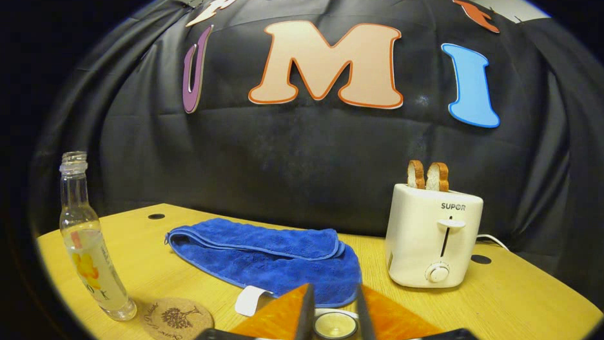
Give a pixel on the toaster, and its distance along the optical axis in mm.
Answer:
(434,234), 226 mm

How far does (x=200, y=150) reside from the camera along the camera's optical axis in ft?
1.912

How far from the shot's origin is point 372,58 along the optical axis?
449 millimetres

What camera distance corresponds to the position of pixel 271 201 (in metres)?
0.561

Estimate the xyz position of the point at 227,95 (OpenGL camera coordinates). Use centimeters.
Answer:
(-22.5, 25.1, -54.2)

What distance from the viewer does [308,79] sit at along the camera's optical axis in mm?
482

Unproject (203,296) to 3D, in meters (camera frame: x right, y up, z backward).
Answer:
(-0.146, -0.182, -0.206)

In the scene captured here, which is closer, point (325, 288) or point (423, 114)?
point (325, 288)

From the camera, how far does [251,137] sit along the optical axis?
540 millimetres

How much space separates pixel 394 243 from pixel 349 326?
244mm

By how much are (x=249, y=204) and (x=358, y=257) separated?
1.137 feet

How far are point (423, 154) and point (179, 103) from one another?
773mm

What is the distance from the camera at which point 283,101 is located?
0.501 meters

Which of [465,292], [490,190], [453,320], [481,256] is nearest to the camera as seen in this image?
[453,320]

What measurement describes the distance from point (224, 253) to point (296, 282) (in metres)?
0.144

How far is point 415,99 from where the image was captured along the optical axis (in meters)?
0.435

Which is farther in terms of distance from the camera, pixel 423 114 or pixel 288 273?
pixel 423 114

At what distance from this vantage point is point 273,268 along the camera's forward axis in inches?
11.74

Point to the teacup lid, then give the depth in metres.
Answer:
(335, 326), 0.088 metres
